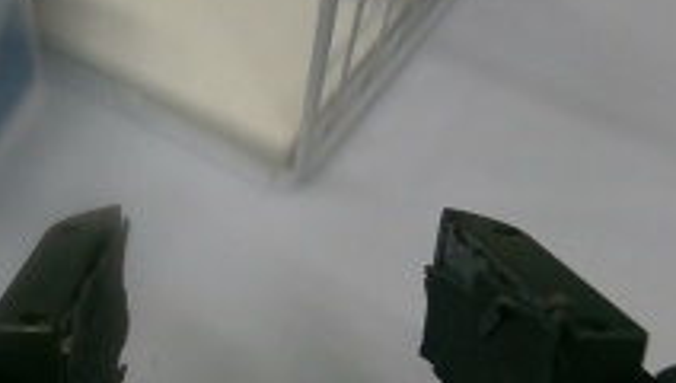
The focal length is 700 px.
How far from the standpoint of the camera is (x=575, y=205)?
218 millimetres

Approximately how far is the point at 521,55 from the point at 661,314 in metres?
0.103

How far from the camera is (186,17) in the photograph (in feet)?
0.820

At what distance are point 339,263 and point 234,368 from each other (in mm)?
44

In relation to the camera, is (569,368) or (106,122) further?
(106,122)

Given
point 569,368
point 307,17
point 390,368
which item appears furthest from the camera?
point 307,17

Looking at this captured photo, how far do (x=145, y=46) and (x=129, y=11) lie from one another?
22 millimetres

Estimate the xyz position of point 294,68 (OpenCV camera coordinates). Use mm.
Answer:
(-15, -41, 238)

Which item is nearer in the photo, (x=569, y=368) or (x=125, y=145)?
(x=569, y=368)

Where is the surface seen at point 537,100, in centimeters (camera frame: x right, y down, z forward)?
(6.4, -3.0, 24.6)

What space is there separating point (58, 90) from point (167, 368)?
108mm

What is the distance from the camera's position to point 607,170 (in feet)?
0.749

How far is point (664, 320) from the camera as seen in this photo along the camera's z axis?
19.8cm

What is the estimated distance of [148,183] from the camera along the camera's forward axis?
205mm

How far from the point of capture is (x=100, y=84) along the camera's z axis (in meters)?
0.224

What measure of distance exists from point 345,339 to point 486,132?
89mm

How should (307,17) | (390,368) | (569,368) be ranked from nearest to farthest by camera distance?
(569,368)
(390,368)
(307,17)

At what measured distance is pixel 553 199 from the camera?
21.9 cm

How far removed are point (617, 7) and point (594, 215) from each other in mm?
110

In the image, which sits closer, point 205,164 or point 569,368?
point 569,368

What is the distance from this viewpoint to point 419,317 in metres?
0.188

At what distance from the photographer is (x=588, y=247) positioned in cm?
20.9

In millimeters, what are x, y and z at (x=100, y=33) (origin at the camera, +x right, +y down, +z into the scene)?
(-84, -56, 239)
